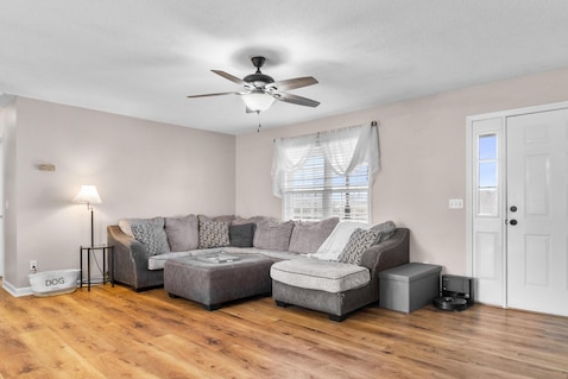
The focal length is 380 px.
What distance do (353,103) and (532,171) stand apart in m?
2.15

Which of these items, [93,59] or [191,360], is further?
[93,59]

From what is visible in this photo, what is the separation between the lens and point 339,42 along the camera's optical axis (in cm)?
307

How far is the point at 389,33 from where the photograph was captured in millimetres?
2937

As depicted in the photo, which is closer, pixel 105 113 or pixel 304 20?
pixel 304 20

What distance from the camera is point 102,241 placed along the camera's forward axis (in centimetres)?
528

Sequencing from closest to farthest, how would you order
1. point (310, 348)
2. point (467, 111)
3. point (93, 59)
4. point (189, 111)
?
point (310, 348)
point (93, 59)
point (467, 111)
point (189, 111)

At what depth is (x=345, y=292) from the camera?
137 inches

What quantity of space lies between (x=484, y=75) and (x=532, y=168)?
1.05m

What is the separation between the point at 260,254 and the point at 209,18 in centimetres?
303

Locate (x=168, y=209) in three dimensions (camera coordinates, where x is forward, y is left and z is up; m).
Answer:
(5.97, 1.81, -0.33)

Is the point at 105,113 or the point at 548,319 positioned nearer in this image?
the point at 548,319

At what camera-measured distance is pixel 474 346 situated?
9.22ft

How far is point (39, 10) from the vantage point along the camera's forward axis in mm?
2596

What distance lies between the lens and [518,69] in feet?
12.0

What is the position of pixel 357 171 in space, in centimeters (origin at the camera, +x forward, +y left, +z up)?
(518, -100, 23)

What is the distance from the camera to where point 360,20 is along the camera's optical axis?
2733mm

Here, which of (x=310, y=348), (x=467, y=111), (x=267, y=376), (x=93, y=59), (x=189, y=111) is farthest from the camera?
(x=189, y=111)

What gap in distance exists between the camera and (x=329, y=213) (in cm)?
553

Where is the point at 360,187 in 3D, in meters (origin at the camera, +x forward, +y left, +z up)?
(5.16, -1.05, 0.02)

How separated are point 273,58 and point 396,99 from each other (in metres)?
1.94

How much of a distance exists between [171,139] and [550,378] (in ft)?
18.0

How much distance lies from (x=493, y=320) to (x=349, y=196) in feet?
7.85
